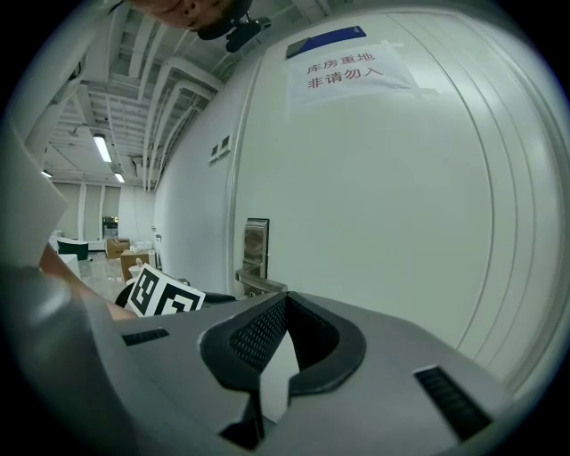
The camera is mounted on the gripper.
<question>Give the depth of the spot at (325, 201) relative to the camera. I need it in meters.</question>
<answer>Roughly 0.235 meters.</answer>
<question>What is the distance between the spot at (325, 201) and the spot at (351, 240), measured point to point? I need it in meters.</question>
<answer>About 0.082 meters apart.</answer>
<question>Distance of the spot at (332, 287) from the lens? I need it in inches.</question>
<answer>Approximately 8.8 inches.</answer>
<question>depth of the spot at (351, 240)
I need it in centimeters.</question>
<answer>That's 21.0 centimeters.</answer>
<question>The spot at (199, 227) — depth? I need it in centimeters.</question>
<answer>68.5 centimeters or so.</answer>
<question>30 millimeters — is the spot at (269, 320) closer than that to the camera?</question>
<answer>Nope.</answer>
